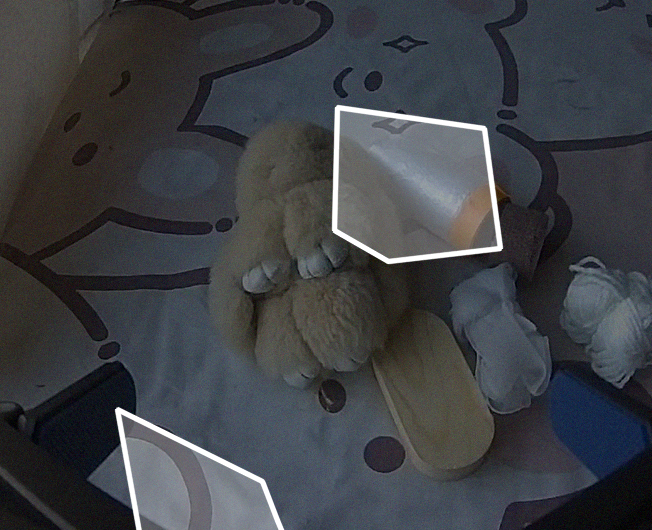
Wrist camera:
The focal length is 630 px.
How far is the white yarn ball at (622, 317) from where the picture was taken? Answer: 30.1 centimetres
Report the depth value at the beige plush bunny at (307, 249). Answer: 31.6 centimetres
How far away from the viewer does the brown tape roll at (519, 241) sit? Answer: 33.7 centimetres
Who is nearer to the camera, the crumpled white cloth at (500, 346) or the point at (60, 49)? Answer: the crumpled white cloth at (500, 346)
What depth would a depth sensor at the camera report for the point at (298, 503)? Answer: 30.8 centimetres
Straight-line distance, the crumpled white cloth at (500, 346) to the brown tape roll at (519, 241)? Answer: 7.1 centimetres
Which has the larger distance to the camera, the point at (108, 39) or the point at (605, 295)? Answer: the point at (108, 39)
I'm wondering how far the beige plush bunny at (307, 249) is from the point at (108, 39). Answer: 39.4 centimetres
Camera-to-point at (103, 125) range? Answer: 49.7 centimetres
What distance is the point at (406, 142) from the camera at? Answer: 38.8 centimetres
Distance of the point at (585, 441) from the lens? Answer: 11.5 centimetres
